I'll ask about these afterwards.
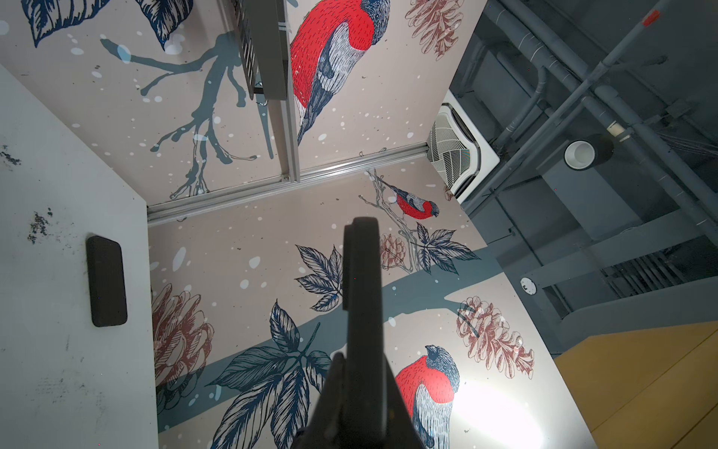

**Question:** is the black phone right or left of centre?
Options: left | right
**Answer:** left

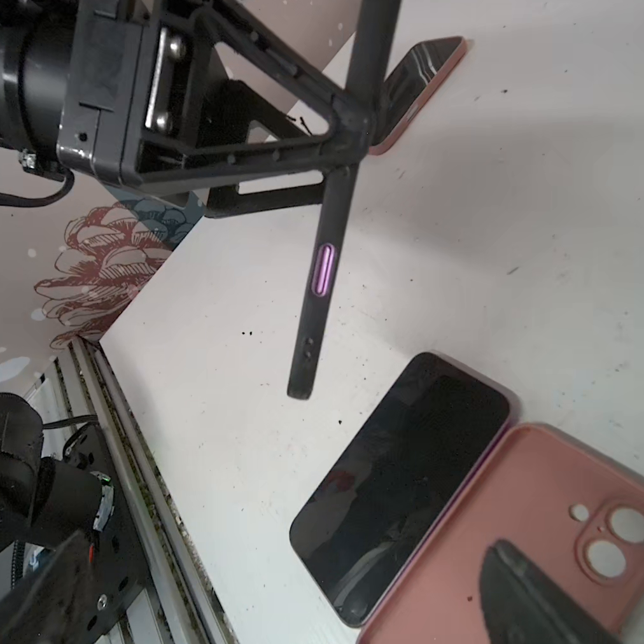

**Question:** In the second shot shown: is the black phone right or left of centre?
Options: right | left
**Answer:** right

